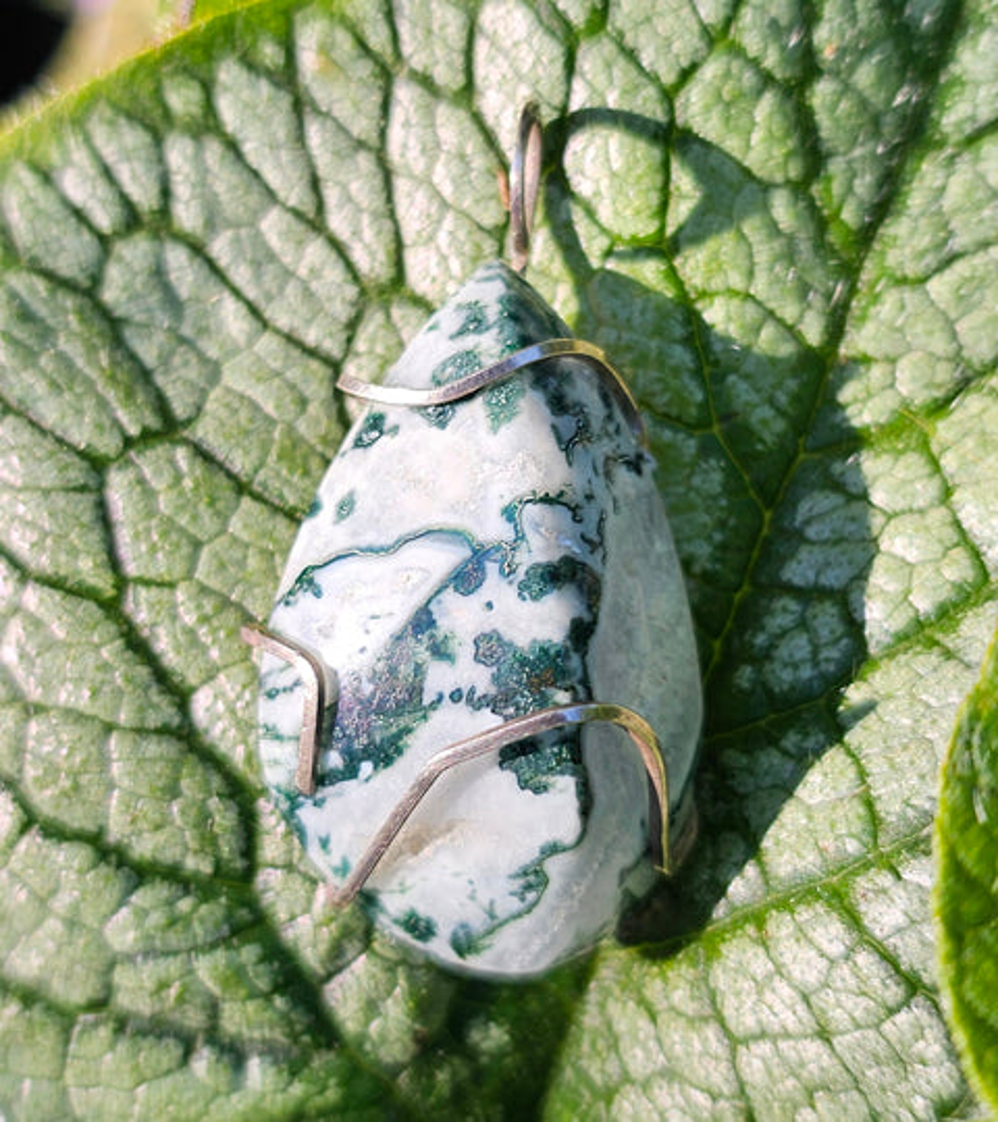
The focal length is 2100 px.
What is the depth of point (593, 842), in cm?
11.0
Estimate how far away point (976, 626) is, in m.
0.118
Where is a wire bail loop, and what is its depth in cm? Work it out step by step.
Position in the image: (524, 185)
Edge pixels: (516, 271), (531, 102)
Apparent span = sqrt((531 - 516)^2 + (271 - 102)^2) = 170 px
Actual span: about 1.0 cm
Depth = focal length * actual span / apparent span = 2100 * 1.0 / 170 = 12.4 cm
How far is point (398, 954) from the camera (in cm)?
12.4
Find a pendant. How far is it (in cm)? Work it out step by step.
Position in the image: (487, 640)
Edge pixels: (481, 971), (524, 111)
Apparent span = sqrt((524 - 481)^2 + (971 - 111)^2) = 861 px
Actual span: about 4.6 cm
Depth = focal length * actual span / apparent span = 2100 * 4.6 / 861 = 11.2 cm
